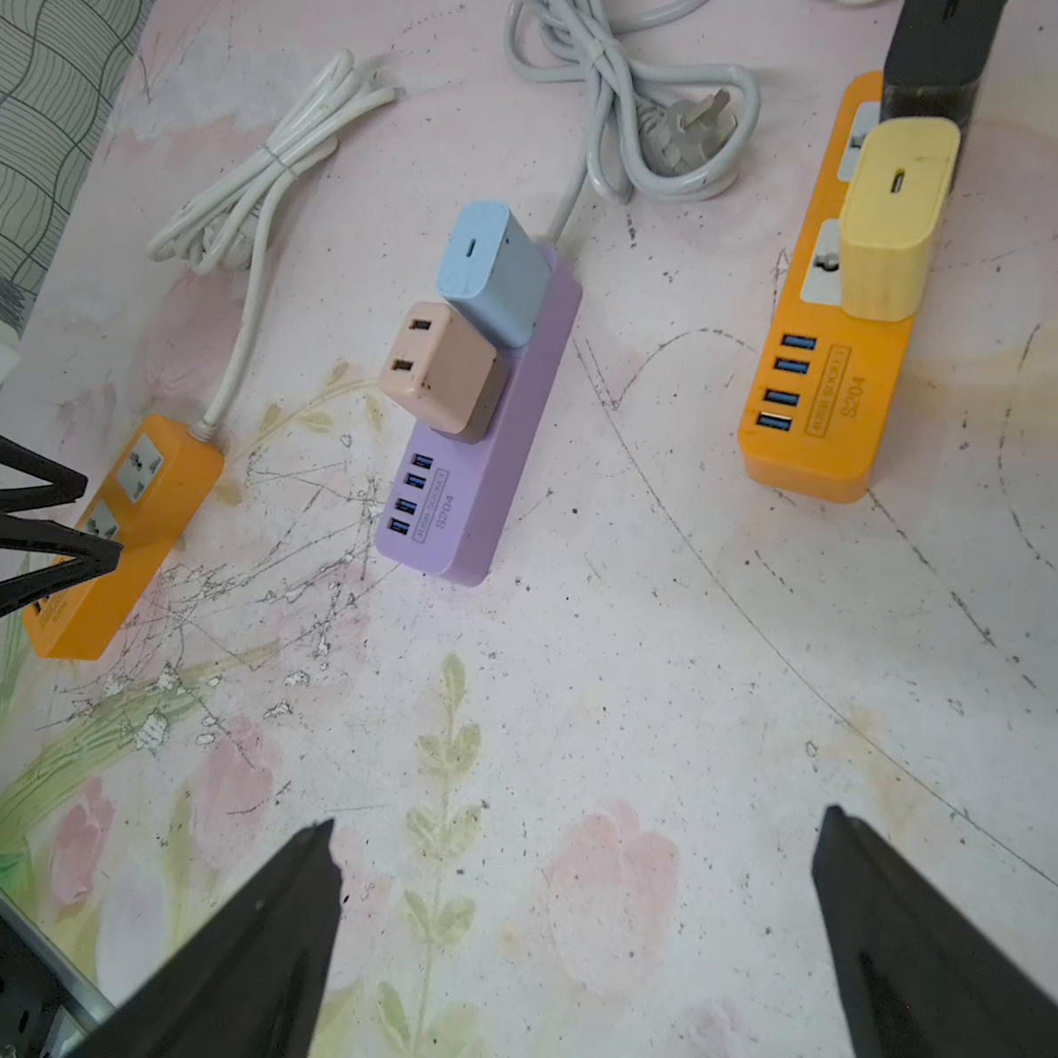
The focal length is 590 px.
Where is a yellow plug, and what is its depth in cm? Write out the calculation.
Position in the image: (901, 182)
Edges: (843, 203), (938, 228)
Size in pixels = √((938 − 843)² + (228 − 203)²) = 98 px
Actual size ≈ 2.9 cm
Distance from the camera = focal length × actual size / size in pixels = 590 × 2.9 / 98 = 17.5 cm
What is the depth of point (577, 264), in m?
0.320
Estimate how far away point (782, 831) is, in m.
0.223
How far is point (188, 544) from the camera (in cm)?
39.9
